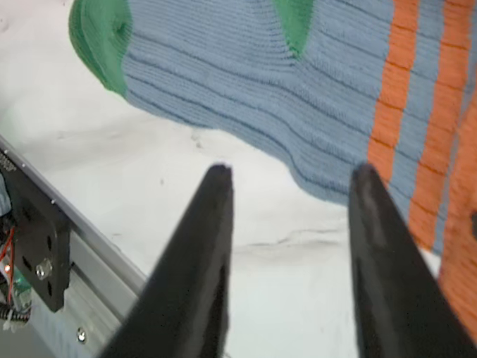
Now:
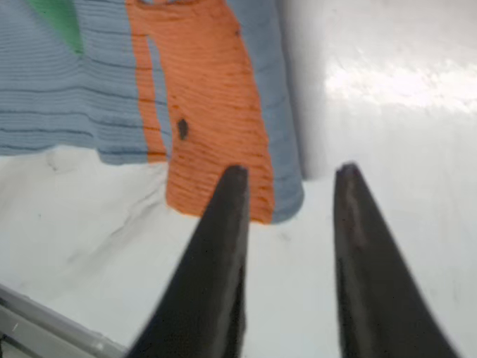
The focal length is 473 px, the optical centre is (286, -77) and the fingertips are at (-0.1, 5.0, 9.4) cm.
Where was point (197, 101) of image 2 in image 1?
out of view
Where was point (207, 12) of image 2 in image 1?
out of view
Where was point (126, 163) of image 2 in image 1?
[327, 199]
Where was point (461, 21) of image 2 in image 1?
out of view
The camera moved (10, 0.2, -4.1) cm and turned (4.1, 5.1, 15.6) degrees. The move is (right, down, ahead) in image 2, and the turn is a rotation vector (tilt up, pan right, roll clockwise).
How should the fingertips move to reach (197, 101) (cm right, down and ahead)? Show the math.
Match in image 1: out of view, so can't triangulate
Estimated depth ~ 16.5 cm
Right of the camera ~ -3.1 cm
Down from the camera ~ 5.8 cm
Offset = (right, down, depth) - fingertips = (-3.1, 5.8, 16.5) - (-0.1, 5.0, 9.4) = (-3.0, 0.8, 7.1) cm
Between the fingers? no
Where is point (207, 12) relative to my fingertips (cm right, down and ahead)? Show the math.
Match in image 1: out of view, so can't triangulate
Estimated depth ~ 14.9 cm
Right of the camera ~ -2.5 cm
Down from the camera ~ 2.6 cm
Offset = (right, down, depth) - fingertips = (-2.5, 2.6, 14.9) - (-0.1, 5.0, 9.4) = (-2.4, -2.4, 5.5) cm
Between the fingers? no
